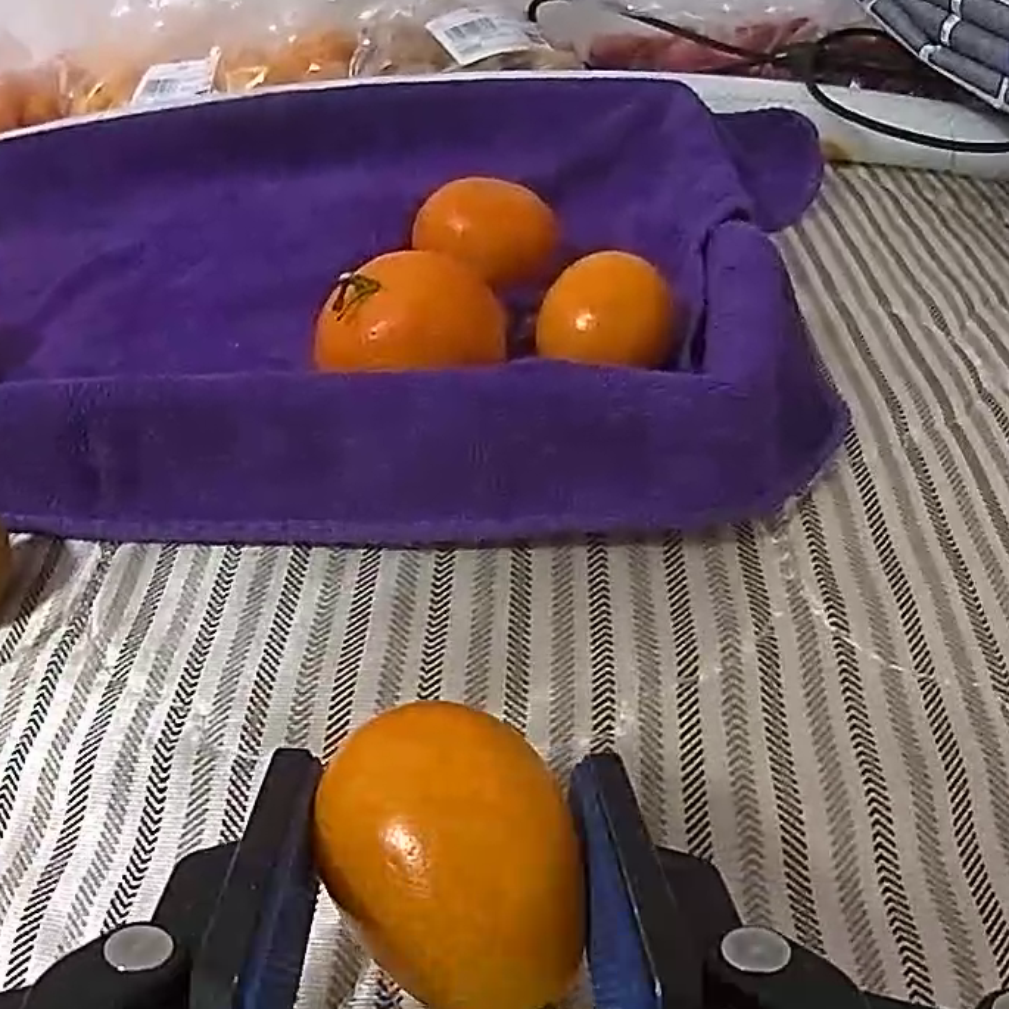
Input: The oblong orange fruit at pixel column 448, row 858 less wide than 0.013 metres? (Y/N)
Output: N.
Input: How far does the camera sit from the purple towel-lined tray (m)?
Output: 0.294 metres.
